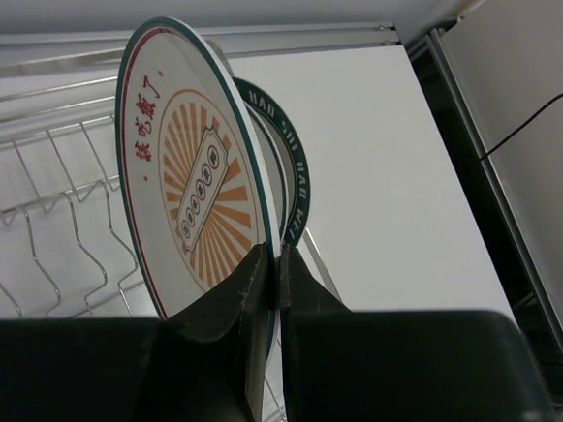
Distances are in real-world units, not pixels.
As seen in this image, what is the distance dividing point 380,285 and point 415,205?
0.482 ft

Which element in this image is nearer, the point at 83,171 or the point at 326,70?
the point at 83,171

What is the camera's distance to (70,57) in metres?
0.406

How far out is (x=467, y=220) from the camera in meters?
0.632

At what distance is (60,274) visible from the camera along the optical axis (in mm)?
361

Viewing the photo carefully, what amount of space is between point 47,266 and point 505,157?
828mm

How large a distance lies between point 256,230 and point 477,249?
1.882 feet

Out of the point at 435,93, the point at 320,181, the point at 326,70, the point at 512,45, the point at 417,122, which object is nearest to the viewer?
the point at 320,181

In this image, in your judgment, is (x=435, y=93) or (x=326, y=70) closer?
(x=326, y=70)

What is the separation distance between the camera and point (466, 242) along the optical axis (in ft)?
2.025

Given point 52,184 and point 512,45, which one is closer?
point 52,184

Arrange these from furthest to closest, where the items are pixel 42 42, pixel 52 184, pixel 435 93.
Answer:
pixel 435 93 → pixel 42 42 → pixel 52 184

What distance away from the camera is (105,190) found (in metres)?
0.394

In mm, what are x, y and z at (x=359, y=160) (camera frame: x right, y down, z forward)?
(114, -75, 555)

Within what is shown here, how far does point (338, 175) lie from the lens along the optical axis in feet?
1.746

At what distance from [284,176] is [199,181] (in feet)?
0.337

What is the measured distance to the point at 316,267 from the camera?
1.583 ft

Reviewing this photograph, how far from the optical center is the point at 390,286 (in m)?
0.527

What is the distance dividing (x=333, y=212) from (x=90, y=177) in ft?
0.968

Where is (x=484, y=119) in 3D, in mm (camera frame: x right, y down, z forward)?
(436, -197, 797)

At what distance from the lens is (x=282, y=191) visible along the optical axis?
0.298 metres

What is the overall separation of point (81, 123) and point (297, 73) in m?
0.295

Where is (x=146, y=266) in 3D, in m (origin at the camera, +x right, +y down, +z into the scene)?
(-0.090, 0.037, 0.256)
